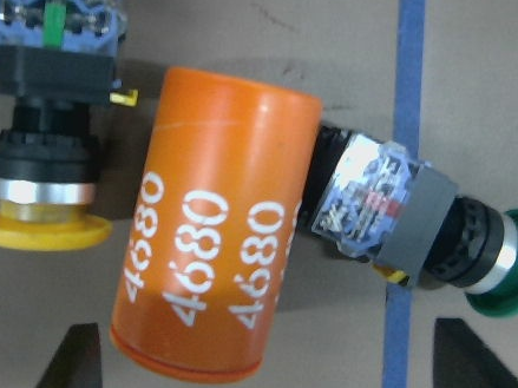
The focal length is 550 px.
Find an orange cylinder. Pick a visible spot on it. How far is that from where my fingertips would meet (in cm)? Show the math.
Where the fingertips would meet: pixel (262, 333), depth ~ 16.0 cm
Orange cylinder: pixel (231, 146), depth ~ 13.5 cm
Forward = object depth - fingertip depth = 13.5 - 16.0 = -2.5 cm
Right of the fingertips ~ -1.0 cm
Down from the fingertips ~ -5.5 cm
Straight-line distance = sqrt(forward**2 + right**2 + down**2) = sqrt((-2.5)**2 + (-1.0)**2 + (-5.5)**2) = 6.1 cm
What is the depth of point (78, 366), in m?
0.125
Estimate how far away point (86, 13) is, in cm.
14.4
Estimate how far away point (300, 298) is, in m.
0.192
